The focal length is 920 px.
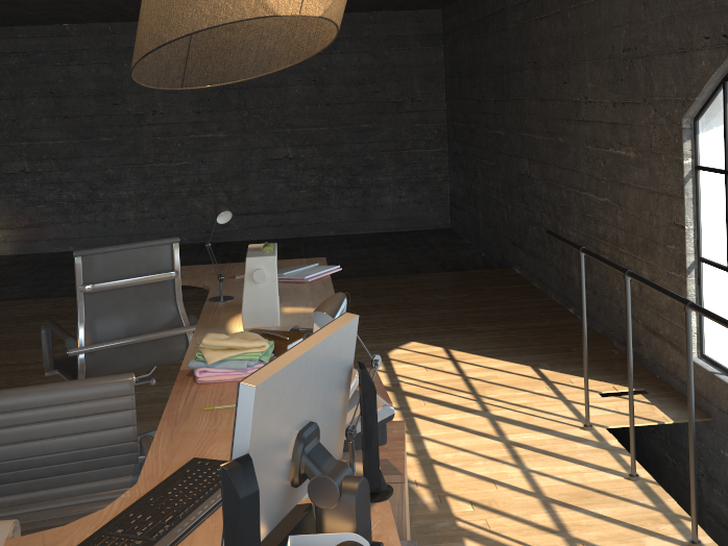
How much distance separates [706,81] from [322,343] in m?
2.99

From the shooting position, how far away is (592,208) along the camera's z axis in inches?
228

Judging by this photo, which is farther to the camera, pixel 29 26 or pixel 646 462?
pixel 29 26

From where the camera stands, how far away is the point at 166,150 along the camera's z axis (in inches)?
414

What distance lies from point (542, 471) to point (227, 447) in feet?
6.42

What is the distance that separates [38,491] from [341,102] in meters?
8.49

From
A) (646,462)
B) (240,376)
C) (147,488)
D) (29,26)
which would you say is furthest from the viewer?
(29,26)

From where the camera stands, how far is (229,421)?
2.49 metres

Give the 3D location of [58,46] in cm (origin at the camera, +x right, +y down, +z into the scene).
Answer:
(-347, -256, 1020)

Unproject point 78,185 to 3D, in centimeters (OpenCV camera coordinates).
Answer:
(-327, -100, 1052)

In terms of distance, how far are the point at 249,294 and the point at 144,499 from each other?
1.43 metres

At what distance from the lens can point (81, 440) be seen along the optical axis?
249cm

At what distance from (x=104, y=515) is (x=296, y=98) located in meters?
8.92

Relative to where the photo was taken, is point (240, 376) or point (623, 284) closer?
point (240, 376)

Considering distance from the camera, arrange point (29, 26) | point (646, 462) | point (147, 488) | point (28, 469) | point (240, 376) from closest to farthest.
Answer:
point (147, 488), point (28, 469), point (240, 376), point (646, 462), point (29, 26)

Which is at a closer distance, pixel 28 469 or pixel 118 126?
pixel 28 469

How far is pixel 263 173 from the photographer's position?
1067 cm

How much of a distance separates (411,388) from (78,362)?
194 centimetres

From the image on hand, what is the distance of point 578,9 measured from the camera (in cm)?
570

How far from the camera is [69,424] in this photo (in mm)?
2478

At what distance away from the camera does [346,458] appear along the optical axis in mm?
2207

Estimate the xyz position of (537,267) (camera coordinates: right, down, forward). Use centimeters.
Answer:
(135, -5, 723)

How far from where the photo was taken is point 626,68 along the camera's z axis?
16.4ft
